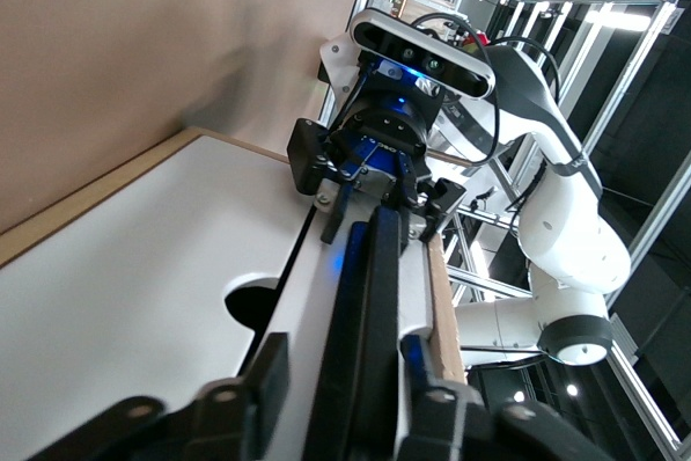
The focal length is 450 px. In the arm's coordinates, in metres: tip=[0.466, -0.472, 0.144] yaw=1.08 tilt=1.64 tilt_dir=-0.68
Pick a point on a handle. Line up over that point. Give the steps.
Handle: pixel (370, 287)
Going straight down, the gripper lands at: (345, 357)
Gap right in the picture ~ 0.016 m
Gap up in the picture ~ -0.026 m (measured in the arm's xy plane; from this camera angle, the point appears above the landing spot)
Picture right, in the arm's axes = (cos(yaw), sin(yaw)) = (cos(1.08), sin(1.08)) = (0.471, 0.882)
Picture up, in the arm's axes = (-sin(yaw), cos(yaw)) = (-0.882, 0.471)
Move = gap right * picture right + gap up * picture up = 0.016 * (0.471, 0.882) + (-0.026) * (-0.882, 0.471) = (0.030, 0.002) m
Target = tip + move = (0.466, -0.472) + (0.030, 0.002) = (0.496, -0.470) m
Distance to move = sqrt(0.030**2 + 0.002**2) = 0.030 m
Already lined up (within 0.02 m)? 0.030 >= 0.02, so no
